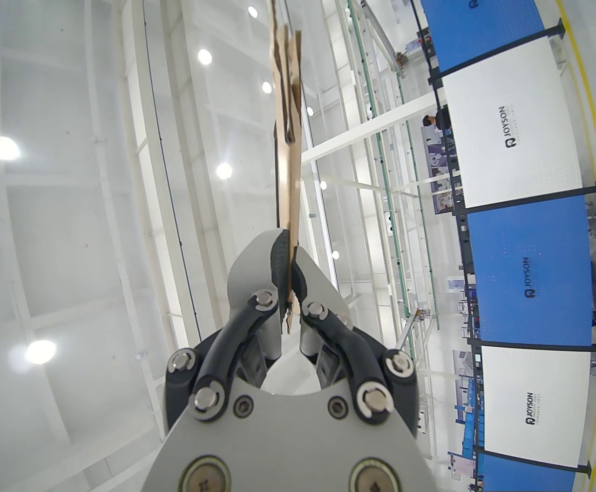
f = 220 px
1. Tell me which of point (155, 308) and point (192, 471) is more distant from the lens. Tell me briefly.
That would be point (155, 308).
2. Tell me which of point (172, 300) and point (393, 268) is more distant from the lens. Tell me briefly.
That would be point (393, 268).
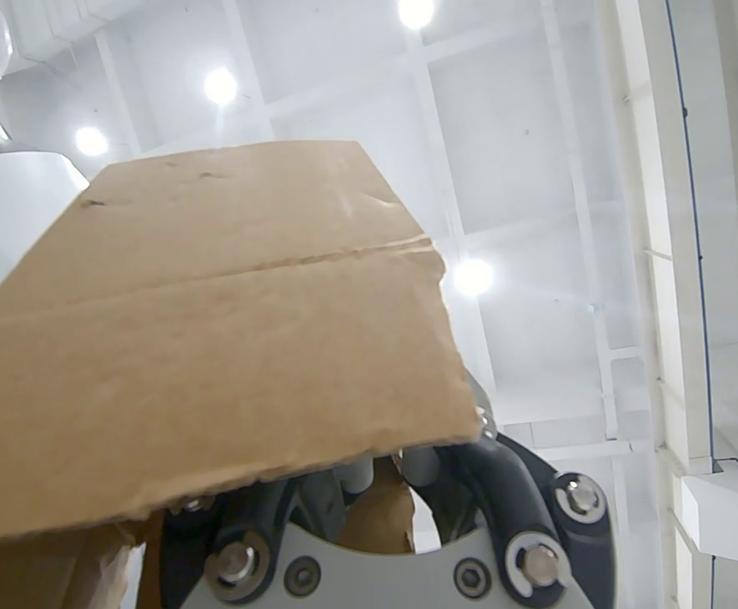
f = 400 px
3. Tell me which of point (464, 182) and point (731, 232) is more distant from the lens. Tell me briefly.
That would be point (464, 182).
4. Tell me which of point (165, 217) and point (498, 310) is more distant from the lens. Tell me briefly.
That would be point (498, 310).
